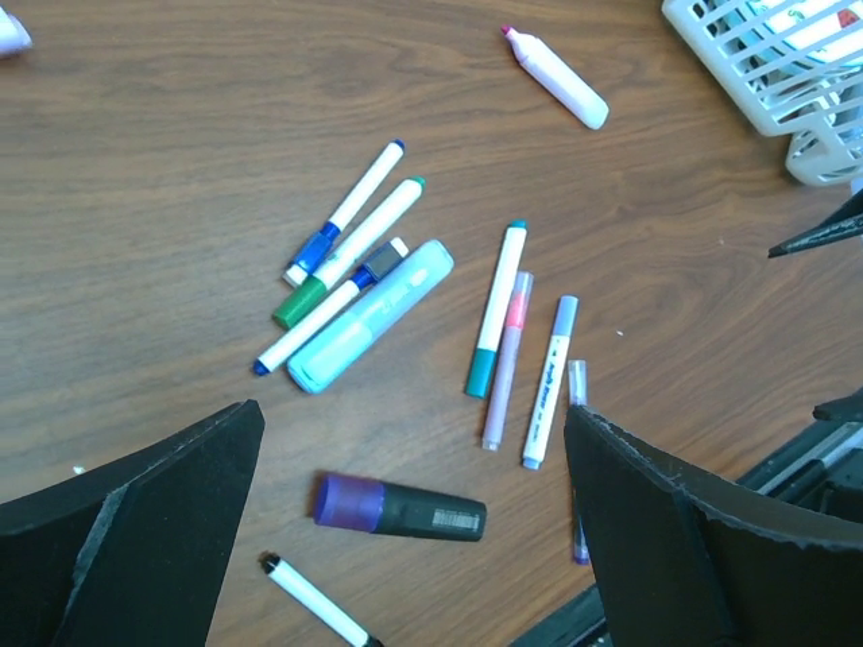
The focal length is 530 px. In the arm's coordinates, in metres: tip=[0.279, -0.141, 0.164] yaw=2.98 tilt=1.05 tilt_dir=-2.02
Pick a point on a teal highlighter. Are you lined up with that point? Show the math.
Teal highlighter: at (321, 360)
Spot straight below the gripper: (294, 407)
Gap right in the picture ≈ 0.008 m
Gap up in the picture ≈ 0.024 m
Picture right, in the arm's axes = (cos(yaw), sin(yaw)) = (cos(2.98), sin(2.98)) = (-0.987, 0.161)
Picture up, in the arm's axes = (-sin(yaw), cos(yaw)) = (-0.161, -0.987)
Move = gap right × picture right + gap up × picture up = 0.008 × (-0.987, 0.161) + 0.024 × (-0.161, -0.987) = (-0.012, -0.022) m
New position = tip + move = (0.279, -0.141) + (-0.012, -0.022) = (0.267, -0.163) m
Distance to move = √((-0.012)² + (-0.022)²) = 0.025 m
Lined up (within 0.02 m)? 0.025 ≥ 0.02, so no
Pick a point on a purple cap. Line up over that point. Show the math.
Purple cap: at (348, 502)
Spot straight below the gripper: (294, 407)
Gap right in the picture ≈ 0.026 m
Gap up in the picture ≈ -0.049 m
Picture right, in the arm's axes = (cos(yaw), sin(yaw)) = (cos(2.98), sin(2.98)) = (-0.987, 0.161)
Picture up, in the arm's axes = (-sin(yaw), cos(yaw)) = (-0.161, -0.987)
Move = gap right × picture right + gap up × picture up = 0.026 × (-0.987, 0.161) + (-0.049) × (-0.161, -0.987) = (-0.018, 0.053) m
New position = tip + move = (0.279, -0.141) + (-0.018, 0.053) = (0.261, -0.088) m
Distance to move = √((-0.018)² + 0.053²) = 0.056 m
Already lined up (within 0.02 m)? 0.056 ≥ 0.02, so no
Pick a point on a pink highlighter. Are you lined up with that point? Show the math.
Pink highlighter: at (492, 434)
Spot straight below the gripper: (294, 407)
Gap right in the picture ≈ 0.121 m
Gap up in the picture ≈ -0.017 m
Picture right, in the arm's axes = (cos(yaw), sin(yaw)) = (cos(2.98), sin(2.98)) = (-0.987, 0.161)
Picture up, in the arm's axes = (-sin(yaw), cos(yaw)) = (-0.161, -0.987)
Move = gap right × picture right + gap up × picture up = 0.121 × (-0.987, 0.161) + (-0.017) × (-0.161, -0.987) = (-0.117, 0.036) m
New position = tip + move = (0.279, -0.141) + (-0.117, 0.036) = (0.162, -0.105) m
Distance to move = √((-0.117)² + 0.036²) = 0.122 m
Lined up (within 0.02 m)? 0.122 ≥ 0.02, so no
